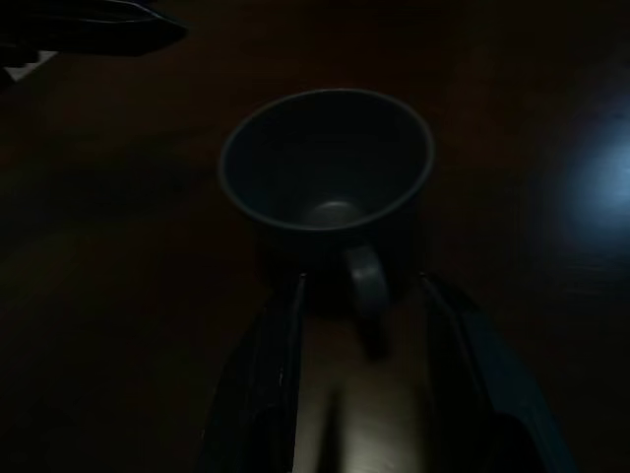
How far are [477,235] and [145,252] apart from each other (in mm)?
198

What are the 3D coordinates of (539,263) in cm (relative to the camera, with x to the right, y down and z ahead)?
(11.7, 1.8, 20.9)

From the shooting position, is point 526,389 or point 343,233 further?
point 343,233

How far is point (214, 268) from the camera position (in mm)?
232

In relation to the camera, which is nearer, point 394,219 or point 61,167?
point 394,219

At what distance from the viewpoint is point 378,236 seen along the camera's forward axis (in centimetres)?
17.1

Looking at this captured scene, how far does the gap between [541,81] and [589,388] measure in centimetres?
23.3

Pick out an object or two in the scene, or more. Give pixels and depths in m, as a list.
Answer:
- handle (364, 282): 0.156 m

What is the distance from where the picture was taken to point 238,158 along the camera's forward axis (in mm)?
199

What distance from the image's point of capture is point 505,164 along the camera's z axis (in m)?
0.26

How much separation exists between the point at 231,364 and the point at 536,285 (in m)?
0.18

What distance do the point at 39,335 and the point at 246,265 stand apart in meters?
0.12

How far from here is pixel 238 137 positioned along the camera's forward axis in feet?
0.65

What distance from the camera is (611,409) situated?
16.5 cm

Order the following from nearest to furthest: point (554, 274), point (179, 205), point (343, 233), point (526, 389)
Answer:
point (526, 389), point (343, 233), point (554, 274), point (179, 205)

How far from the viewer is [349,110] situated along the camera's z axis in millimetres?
216

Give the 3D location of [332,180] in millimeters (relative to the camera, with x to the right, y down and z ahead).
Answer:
(10, -29, 239)

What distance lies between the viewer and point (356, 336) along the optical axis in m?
0.20
